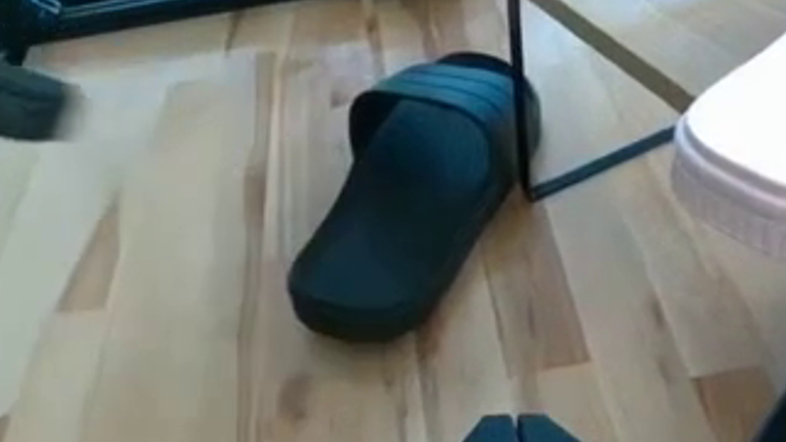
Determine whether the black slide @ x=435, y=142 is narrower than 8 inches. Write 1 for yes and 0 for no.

1

